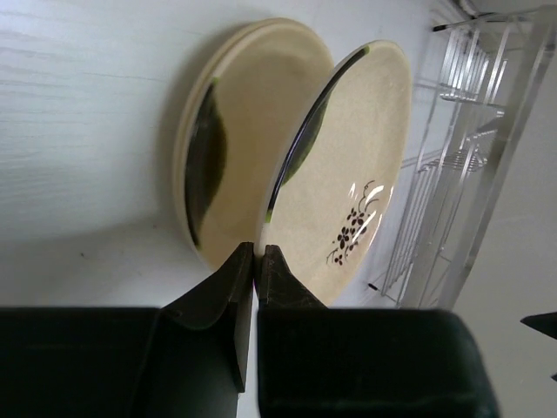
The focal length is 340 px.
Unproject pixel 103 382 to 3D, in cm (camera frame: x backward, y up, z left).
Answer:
(-3.0, -1.5, 1.5)

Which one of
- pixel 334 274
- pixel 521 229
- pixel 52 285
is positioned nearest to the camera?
pixel 52 285

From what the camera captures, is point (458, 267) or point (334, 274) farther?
point (458, 267)

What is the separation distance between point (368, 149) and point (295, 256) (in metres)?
0.082

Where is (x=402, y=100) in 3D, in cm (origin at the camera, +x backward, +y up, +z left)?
(-20.1, 6.6, -7.7)

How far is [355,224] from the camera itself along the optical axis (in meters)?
0.228

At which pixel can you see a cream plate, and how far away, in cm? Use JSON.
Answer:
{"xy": [365, 148], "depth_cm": 20.9}

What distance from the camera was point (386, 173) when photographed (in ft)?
0.758

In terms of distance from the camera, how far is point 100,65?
0.130 meters

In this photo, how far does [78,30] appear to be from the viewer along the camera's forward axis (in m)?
0.121

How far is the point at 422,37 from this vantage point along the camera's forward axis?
1.260 feet

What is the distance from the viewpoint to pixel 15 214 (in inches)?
4.85

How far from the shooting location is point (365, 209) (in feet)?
0.759

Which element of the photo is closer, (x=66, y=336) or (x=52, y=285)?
(x=66, y=336)

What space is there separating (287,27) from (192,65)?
59 millimetres

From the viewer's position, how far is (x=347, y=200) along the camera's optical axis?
217 mm

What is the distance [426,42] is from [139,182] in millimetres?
391

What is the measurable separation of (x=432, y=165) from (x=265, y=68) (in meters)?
0.469
